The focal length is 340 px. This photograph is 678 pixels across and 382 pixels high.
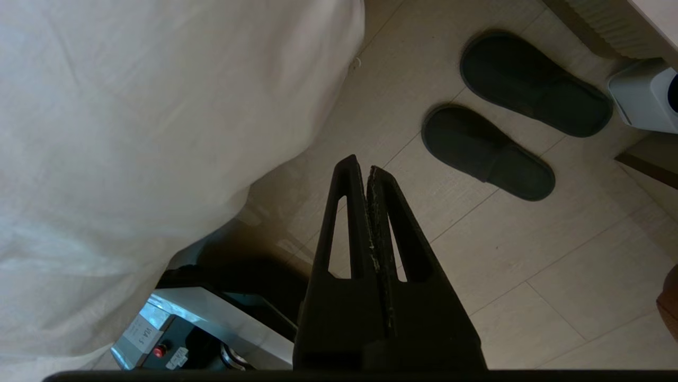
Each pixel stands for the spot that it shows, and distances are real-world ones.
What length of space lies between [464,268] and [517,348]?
11.50 inches

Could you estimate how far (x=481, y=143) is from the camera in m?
0.71

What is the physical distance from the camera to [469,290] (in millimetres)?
874

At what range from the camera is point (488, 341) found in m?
0.92

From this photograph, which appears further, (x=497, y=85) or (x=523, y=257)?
(x=523, y=257)

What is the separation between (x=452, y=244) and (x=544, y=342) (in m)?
0.38

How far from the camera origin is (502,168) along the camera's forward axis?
709mm

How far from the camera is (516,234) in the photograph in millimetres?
801

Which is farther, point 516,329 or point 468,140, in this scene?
point 516,329

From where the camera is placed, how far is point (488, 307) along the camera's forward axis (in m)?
0.89

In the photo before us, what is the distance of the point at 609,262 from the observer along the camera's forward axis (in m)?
0.79

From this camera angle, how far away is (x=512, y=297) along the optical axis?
2.824ft

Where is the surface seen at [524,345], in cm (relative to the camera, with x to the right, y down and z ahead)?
(49.0, 40.8, 91.1)

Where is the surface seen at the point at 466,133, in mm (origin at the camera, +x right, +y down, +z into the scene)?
(263, -123, 717)

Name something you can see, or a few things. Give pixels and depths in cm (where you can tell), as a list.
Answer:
- floor [529, 265]: 82.0 cm
- draped duvet [132, 132]

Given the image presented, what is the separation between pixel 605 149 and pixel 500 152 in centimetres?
21.7

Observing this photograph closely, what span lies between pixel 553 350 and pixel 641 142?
1.863ft
